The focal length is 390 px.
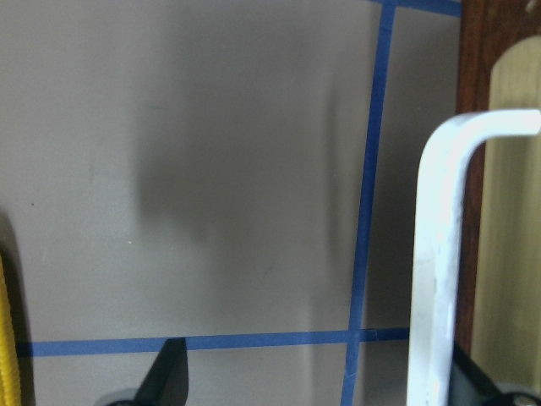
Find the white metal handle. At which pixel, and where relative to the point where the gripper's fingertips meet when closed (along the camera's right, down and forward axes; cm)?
(439, 253), offset (4.5, -4.1, -2.5)

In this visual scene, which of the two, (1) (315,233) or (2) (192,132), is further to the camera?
(1) (315,233)

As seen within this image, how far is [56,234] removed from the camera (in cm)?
24.1

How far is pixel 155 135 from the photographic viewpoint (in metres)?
0.245

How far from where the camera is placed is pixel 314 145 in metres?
0.269

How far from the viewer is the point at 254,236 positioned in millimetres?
269

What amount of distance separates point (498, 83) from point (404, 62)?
96 mm

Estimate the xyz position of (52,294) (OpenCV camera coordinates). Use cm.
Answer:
(-13.8, 5.7, 24.6)

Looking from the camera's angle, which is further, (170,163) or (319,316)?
(319,316)

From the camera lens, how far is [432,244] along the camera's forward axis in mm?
137

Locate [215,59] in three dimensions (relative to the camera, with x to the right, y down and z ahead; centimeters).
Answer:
(-3.6, -9.1, 24.6)

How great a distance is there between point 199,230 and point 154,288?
4.8 centimetres

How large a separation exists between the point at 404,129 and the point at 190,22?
161 millimetres

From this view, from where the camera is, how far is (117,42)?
0.762 ft

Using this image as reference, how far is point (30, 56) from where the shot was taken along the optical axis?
22.3 centimetres

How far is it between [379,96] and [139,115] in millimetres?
161

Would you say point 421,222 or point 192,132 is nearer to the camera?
point 421,222

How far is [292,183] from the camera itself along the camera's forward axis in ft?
0.884
